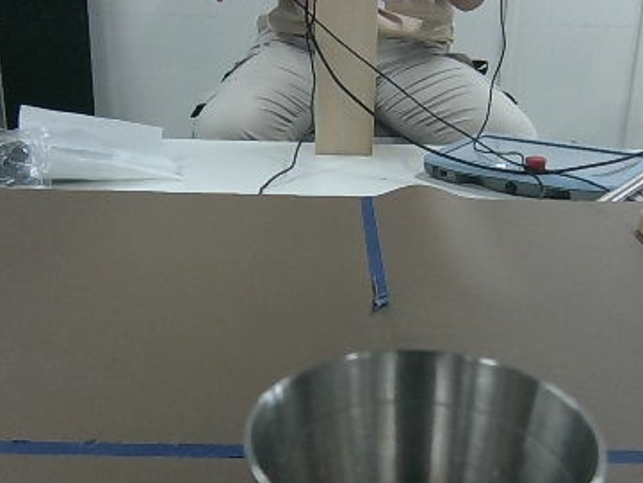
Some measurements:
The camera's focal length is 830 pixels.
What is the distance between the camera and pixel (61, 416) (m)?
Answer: Depth: 0.383 metres.
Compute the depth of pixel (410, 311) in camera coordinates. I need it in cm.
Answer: Around 49.9 centimetres.
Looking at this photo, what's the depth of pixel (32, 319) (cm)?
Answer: 48.1 centimetres or so.
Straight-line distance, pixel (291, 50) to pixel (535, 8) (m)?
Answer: Somewhere around 1.225 metres.
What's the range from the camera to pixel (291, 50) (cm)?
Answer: Estimated at 166.7 centimetres.
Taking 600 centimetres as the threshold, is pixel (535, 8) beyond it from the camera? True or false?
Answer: false
